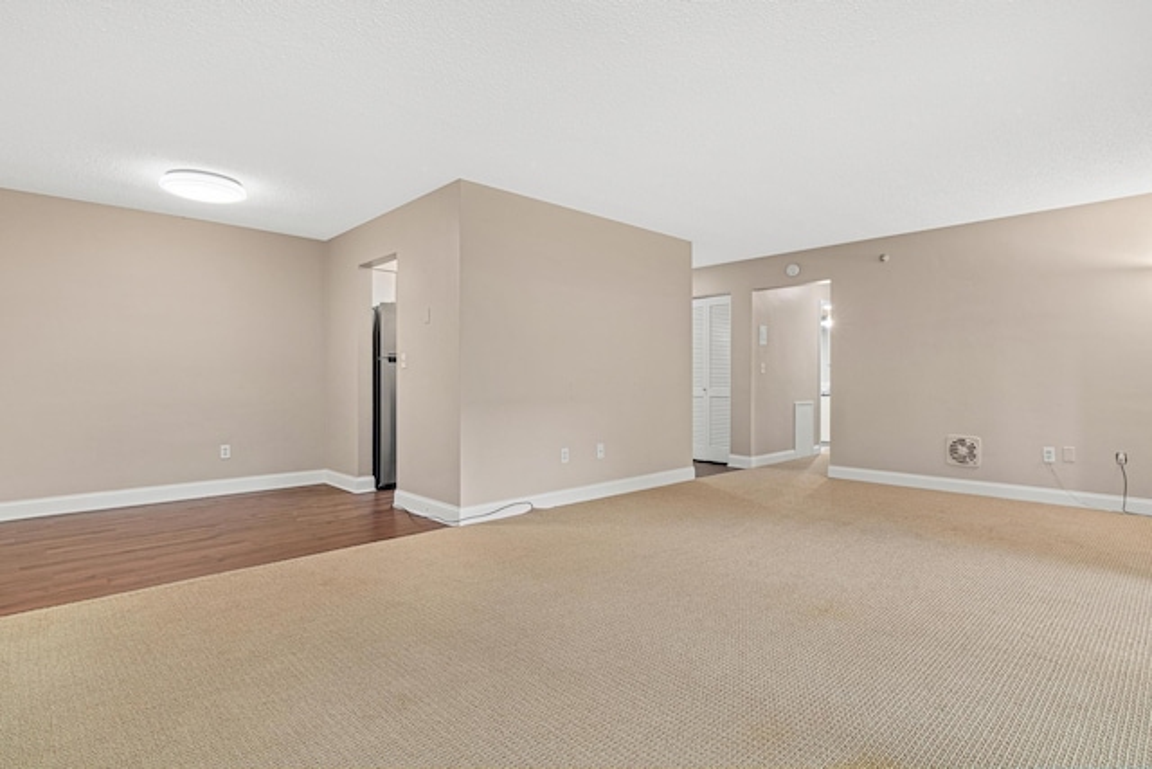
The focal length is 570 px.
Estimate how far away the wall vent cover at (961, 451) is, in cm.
519.1
